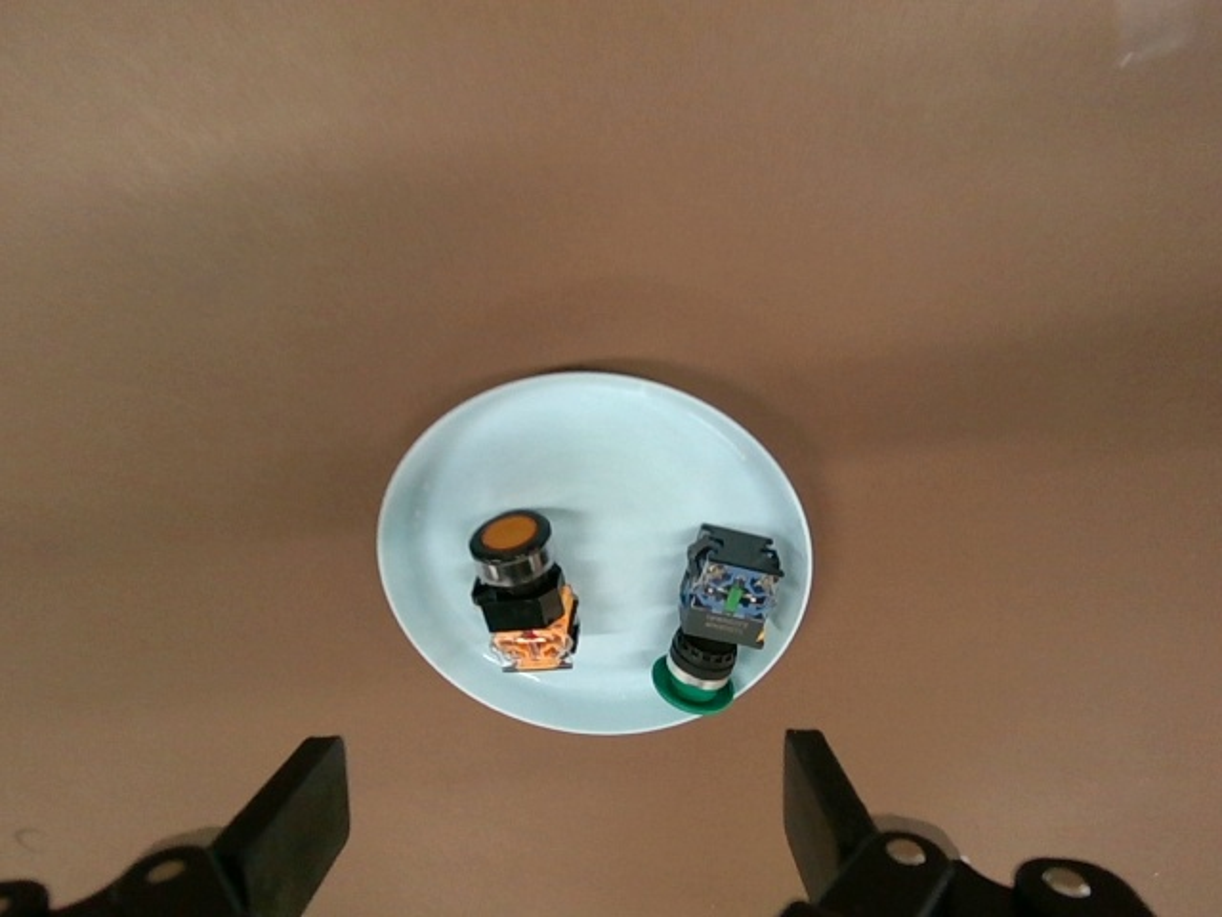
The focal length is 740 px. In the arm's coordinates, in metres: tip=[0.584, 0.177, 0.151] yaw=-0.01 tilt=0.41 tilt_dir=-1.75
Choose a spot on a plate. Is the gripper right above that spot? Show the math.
Plate: pixel (625, 459)
Spot straight below the gripper: (618, 437)
Error right in the image ≈ 0.003 m
Error up in the image ≈ -0.010 m
Image right, in the arm's axes = (cos(yaw), sin(yaw)) = (cos(-0.01), sin(-0.01)) = (1.000, -0.010)
Image up, in the arm's axes = (-sin(yaw), cos(yaw)) = (0.010, 1.000)
Move = error right × image right + error up × image up = 0.003 × (1.000, -0.010) + (-0.010) × (0.010, 1.000) = (0.003, -0.010) m
Goal = tip + move = (0.584, 0.177) + (0.003, -0.010) = (0.587, 0.167) m
Length of the move = √(0.003² + (-0.010)²) = 0.010 m
Lined up (within 0.02 m)? 0.010 < 0.02, so yes
